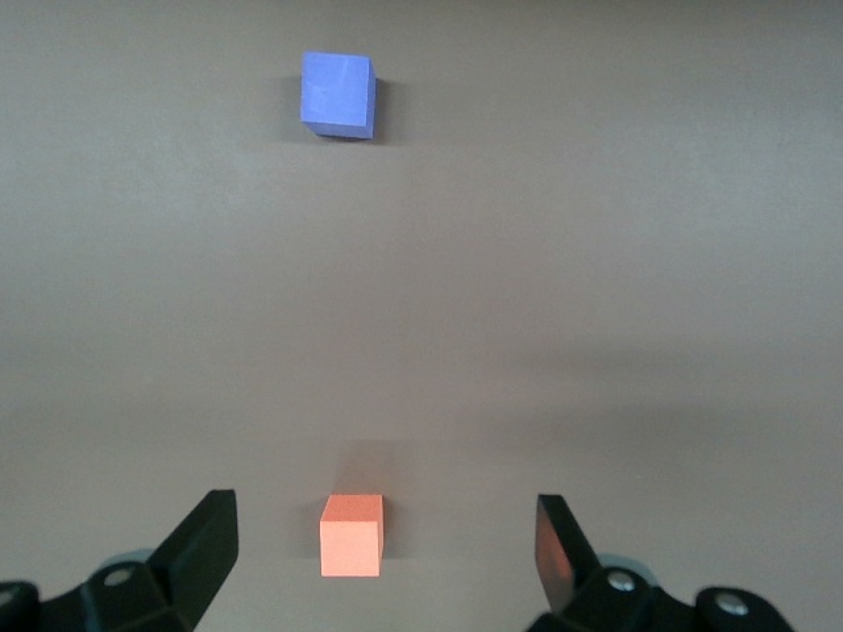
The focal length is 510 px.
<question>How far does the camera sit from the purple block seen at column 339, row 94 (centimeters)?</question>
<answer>Around 45.9 cm.</answer>
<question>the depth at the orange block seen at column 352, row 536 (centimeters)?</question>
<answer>Around 52.8 cm.</answer>
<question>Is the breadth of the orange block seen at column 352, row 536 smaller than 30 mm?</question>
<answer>No.</answer>
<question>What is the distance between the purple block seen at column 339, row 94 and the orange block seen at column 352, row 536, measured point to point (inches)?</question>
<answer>Around 17.2 in.</answer>
